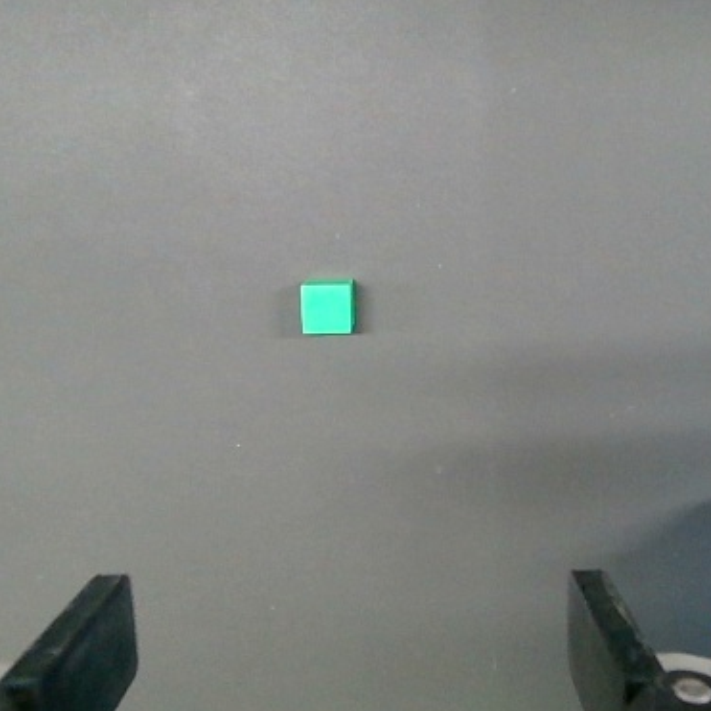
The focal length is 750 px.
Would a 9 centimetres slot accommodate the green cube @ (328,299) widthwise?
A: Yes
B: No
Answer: A: Yes
